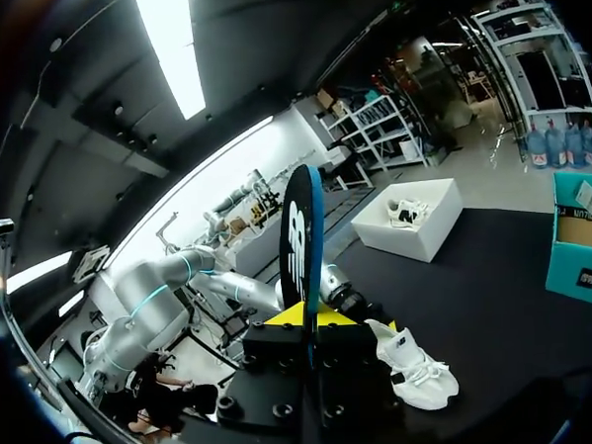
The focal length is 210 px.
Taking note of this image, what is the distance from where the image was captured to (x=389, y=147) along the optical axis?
403.4 centimetres

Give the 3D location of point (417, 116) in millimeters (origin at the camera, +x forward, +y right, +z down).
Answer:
(2675, 1966, -1774)

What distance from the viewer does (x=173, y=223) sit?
426.5 centimetres

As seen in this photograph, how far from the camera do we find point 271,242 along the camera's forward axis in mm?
1994

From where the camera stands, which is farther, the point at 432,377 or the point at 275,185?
the point at 275,185

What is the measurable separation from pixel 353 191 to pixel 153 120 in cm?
339.4

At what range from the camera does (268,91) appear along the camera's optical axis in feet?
14.823

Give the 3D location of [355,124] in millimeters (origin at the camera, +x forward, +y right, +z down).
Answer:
(4196, 1306, -2228)

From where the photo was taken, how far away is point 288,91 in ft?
15.210

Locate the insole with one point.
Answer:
(298, 241)

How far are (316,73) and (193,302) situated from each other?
4.899 meters

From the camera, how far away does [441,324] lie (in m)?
0.374

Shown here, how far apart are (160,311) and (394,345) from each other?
49.2 cm

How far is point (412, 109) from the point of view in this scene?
2651 mm

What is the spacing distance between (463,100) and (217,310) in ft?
21.228

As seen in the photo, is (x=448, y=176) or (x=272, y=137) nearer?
(x=448, y=176)

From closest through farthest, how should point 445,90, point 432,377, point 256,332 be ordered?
1. point 256,332
2. point 432,377
3. point 445,90

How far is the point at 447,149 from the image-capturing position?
2802mm
